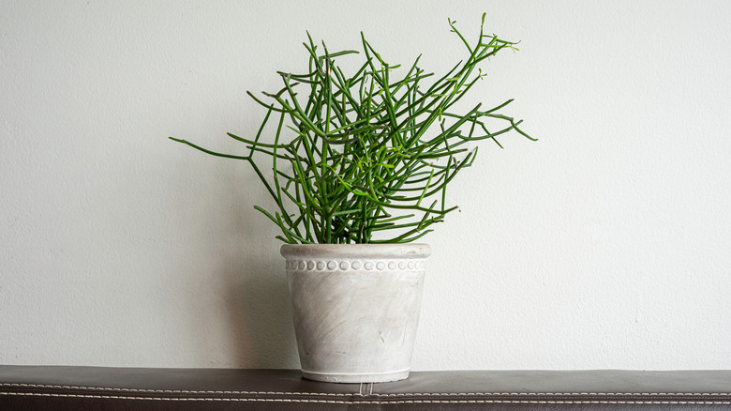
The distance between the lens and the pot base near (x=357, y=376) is 85 cm.
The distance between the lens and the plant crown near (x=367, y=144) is 89 cm.
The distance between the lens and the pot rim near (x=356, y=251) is 83 cm.
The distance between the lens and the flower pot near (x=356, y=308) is 84 cm.
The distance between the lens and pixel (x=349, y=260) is 83 cm.
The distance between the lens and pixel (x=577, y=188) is 98 cm.
